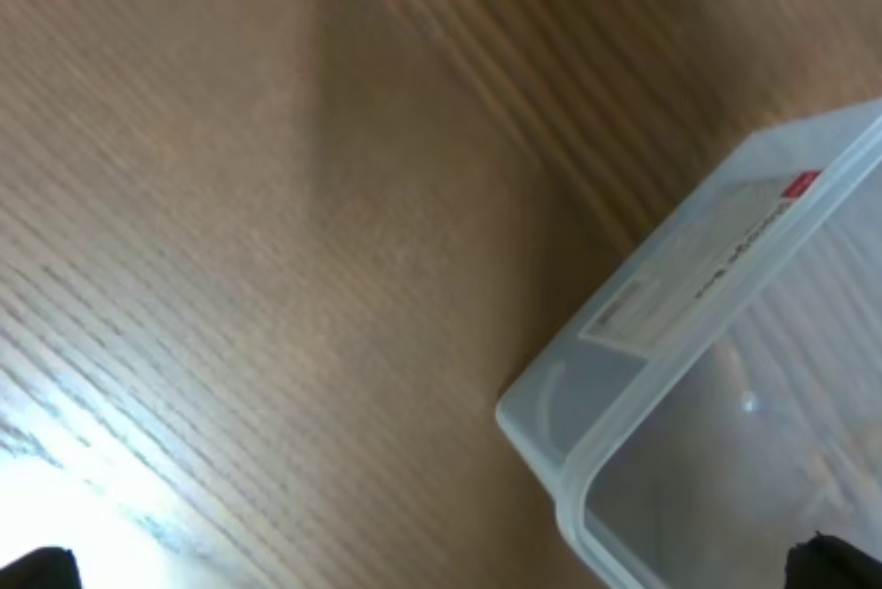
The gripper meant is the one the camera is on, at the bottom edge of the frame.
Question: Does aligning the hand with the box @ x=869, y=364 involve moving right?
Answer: Yes

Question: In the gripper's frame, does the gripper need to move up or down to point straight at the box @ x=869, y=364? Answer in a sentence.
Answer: For pointing at the box @ x=869, y=364, the required vertical shift in the gripper frame is down.

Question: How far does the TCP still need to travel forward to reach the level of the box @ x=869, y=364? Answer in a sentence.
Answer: Counting only the direction the gripper points, the box @ x=869, y=364 is ahead of the jaw tips by 224 mm.

